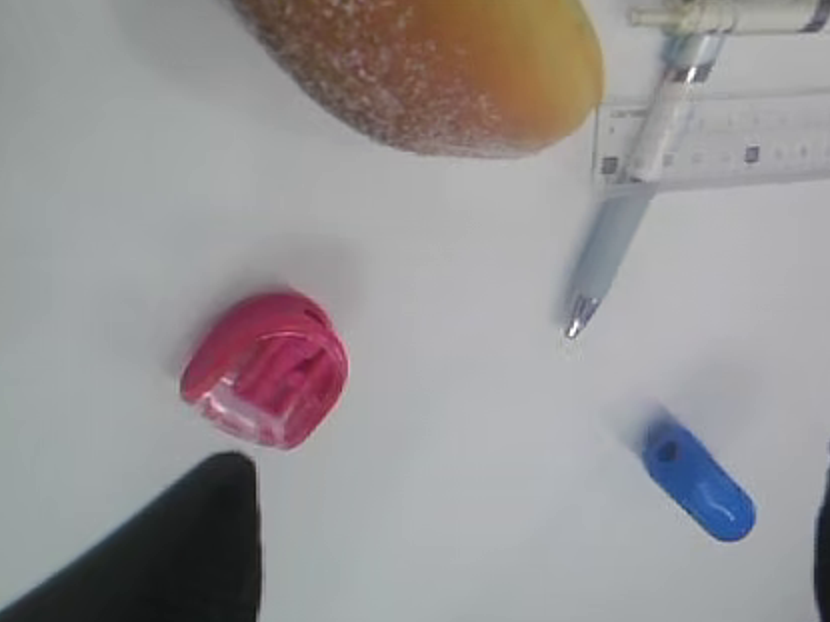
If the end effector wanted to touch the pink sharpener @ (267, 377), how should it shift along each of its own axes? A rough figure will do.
3 in to the left, then 2 in down, then 5 in forward

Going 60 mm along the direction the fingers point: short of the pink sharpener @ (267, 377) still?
yes

